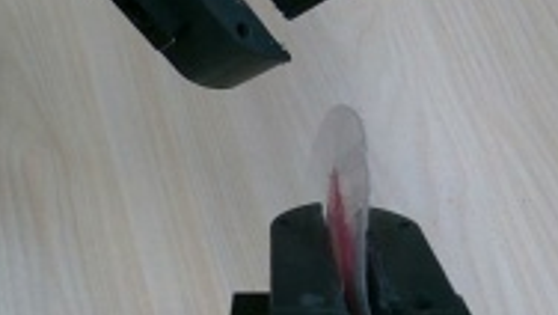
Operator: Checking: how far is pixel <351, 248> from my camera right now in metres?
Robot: roughly 0.09m
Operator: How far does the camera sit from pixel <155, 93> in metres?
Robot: roughly 0.31m
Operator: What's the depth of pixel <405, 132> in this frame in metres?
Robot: roughly 0.32m
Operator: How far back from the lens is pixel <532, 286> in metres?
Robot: roughly 0.29m
